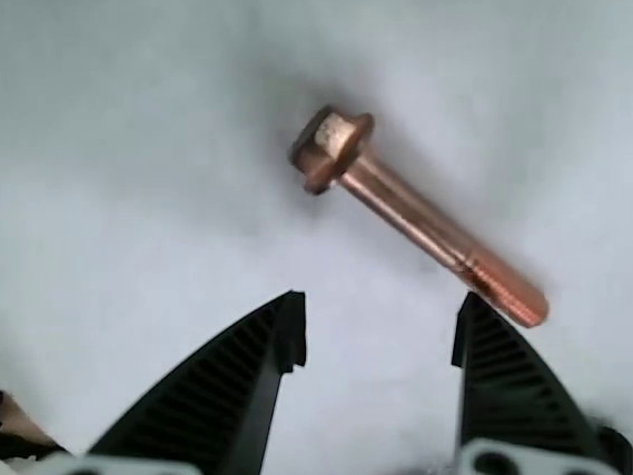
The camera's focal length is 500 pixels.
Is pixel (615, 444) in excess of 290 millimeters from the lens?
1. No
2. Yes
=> 1
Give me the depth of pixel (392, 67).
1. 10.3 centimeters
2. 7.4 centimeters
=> 1
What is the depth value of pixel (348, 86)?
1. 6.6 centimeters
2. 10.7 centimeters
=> 2
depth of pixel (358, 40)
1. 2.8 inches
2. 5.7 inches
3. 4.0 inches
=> 3
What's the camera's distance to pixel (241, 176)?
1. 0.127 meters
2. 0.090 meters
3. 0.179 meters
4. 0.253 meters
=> 1
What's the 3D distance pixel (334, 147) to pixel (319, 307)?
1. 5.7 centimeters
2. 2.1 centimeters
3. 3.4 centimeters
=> 1
